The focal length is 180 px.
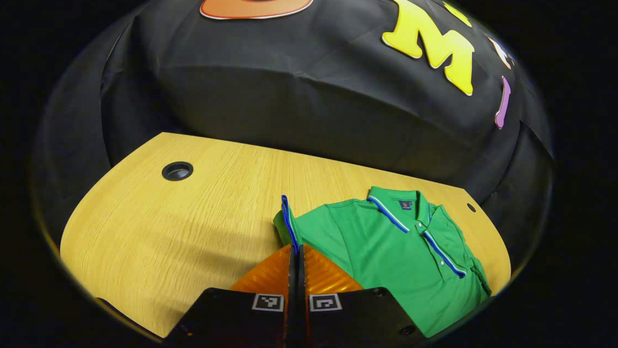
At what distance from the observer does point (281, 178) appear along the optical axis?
27.6 centimetres

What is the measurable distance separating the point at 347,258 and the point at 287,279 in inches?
4.41

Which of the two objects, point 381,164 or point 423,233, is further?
point 381,164

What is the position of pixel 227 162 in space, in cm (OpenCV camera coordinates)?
(-13.6, -2.2, 27.1)

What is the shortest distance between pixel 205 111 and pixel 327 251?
13.92 inches

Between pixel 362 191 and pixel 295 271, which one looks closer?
pixel 295 271

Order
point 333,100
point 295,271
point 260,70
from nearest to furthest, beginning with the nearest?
1. point 295,271
2. point 260,70
3. point 333,100

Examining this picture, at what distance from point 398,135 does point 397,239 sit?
0.887 feet

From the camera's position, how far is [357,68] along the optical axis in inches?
10.89

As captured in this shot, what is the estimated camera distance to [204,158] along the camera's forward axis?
262mm

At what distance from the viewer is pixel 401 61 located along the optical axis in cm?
26.3

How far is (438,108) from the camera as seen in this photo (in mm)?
323

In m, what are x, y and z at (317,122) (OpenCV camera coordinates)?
(0.017, -0.118, 0.341)

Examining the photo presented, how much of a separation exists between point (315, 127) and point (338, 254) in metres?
0.273

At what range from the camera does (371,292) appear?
6.2cm

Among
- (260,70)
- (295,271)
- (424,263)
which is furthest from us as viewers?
(260,70)

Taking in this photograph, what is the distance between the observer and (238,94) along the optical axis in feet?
0.934

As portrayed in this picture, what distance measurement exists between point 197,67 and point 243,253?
1.202 ft

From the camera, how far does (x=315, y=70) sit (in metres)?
0.277

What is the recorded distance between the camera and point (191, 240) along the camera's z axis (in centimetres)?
13.9

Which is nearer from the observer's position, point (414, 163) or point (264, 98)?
point (264, 98)

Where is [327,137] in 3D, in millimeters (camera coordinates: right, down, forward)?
(40, -88, 364)

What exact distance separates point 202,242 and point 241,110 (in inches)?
10.93
